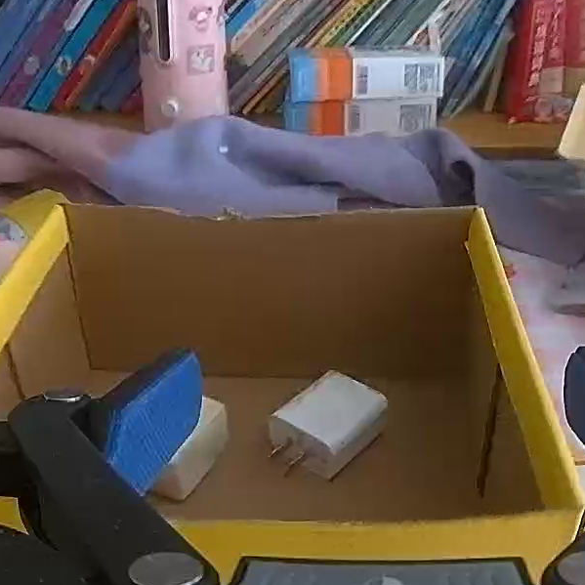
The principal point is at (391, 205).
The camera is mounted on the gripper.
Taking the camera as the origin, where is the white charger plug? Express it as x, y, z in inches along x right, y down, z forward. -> (-1.0, 4.9, 14.4)
